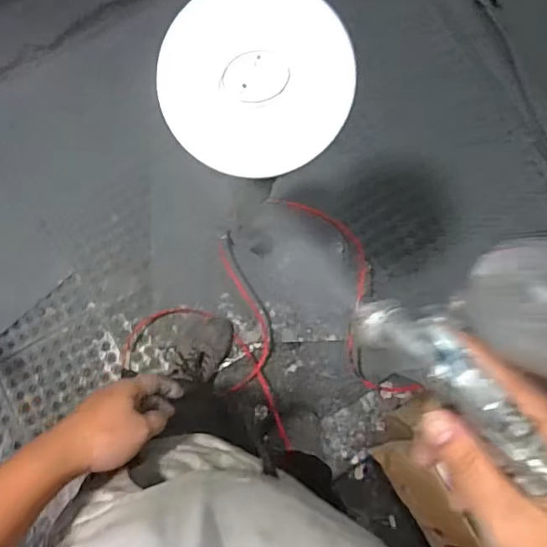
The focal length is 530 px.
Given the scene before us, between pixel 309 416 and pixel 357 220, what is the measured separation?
524 mm

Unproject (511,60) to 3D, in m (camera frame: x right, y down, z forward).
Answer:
(0.606, -0.550, 1.405)

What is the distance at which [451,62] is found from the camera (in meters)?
1.534

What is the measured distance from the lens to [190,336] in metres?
1.277

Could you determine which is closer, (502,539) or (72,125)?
(502,539)

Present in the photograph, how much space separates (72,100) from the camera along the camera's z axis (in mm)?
1353

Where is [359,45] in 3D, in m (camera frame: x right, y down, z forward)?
(0.268, -0.725, 1.677)

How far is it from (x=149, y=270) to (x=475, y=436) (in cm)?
118.7

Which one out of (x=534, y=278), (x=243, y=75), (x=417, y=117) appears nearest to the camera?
(x=534, y=278)

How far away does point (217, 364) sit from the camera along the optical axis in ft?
4.262

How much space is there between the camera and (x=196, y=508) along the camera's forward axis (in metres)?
0.351

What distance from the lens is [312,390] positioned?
1.355m

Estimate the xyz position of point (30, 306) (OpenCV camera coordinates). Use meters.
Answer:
(-0.642, 0.087, 1.335)

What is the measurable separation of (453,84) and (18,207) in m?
1.281

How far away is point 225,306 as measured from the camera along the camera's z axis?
135.7 centimetres

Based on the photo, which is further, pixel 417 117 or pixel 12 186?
pixel 417 117

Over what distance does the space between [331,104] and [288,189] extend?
943mm

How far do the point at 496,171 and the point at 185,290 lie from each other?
0.934 m

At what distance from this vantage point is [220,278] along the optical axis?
1374 millimetres

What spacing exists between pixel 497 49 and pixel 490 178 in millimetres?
348

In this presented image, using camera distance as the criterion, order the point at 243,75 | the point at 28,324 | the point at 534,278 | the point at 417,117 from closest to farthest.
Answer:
1. the point at 534,278
2. the point at 243,75
3. the point at 28,324
4. the point at 417,117

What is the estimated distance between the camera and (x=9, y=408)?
130.1 cm

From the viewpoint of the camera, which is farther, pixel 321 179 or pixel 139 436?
pixel 321 179
